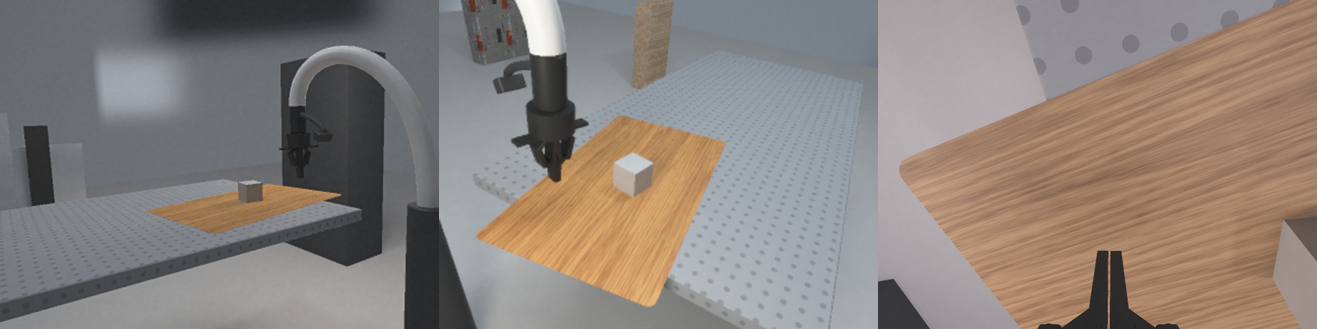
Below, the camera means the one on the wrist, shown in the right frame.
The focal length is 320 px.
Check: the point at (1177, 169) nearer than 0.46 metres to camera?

Yep.

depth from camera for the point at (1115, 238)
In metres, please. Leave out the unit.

0.218

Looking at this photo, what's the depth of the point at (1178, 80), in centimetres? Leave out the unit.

16.9

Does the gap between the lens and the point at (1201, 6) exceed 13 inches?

Nope.

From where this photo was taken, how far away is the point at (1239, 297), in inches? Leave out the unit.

9.4

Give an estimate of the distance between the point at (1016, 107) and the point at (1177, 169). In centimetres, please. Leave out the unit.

71.3

